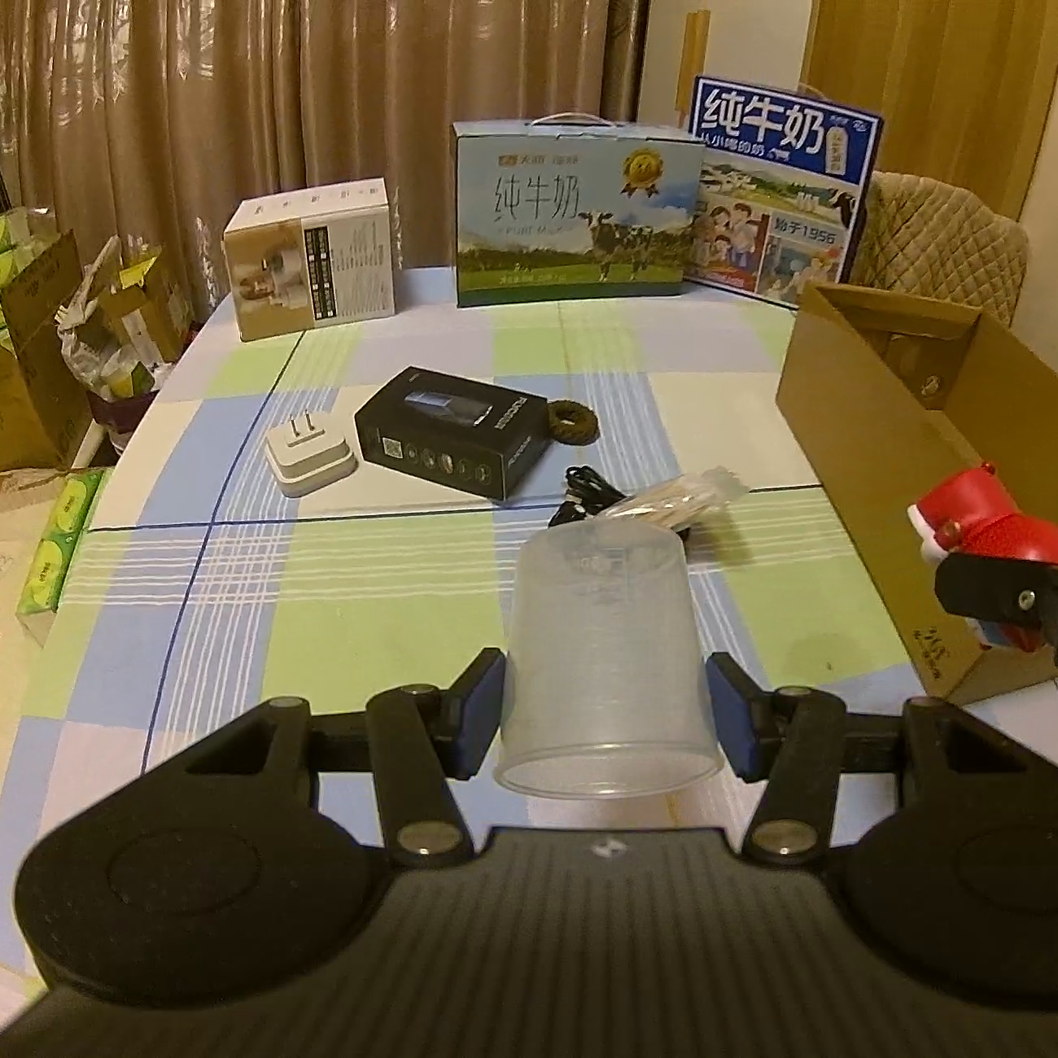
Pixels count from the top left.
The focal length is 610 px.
Which word should go in the gap of 'in real life, the translucent plastic cup at column 608, row 699 is ___ than the black small box at column 454, row 431', smaller or bigger?
smaller
Photographed from the same distance, which would take up fewer pixels in the image, the black small box at column 454, row 431 or the translucent plastic cup at column 608, row 699?
the translucent plastic cup
